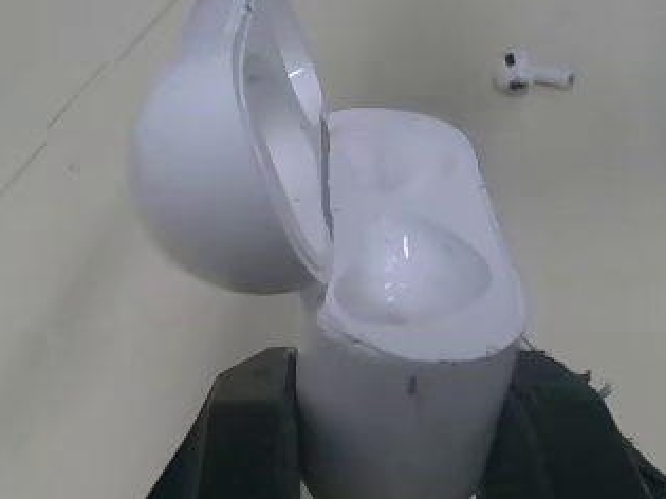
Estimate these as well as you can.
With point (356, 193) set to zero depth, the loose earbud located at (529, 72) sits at 9.1 in.
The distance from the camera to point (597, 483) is 2.6 in.
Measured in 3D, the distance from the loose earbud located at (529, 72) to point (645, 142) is 2.1 in.
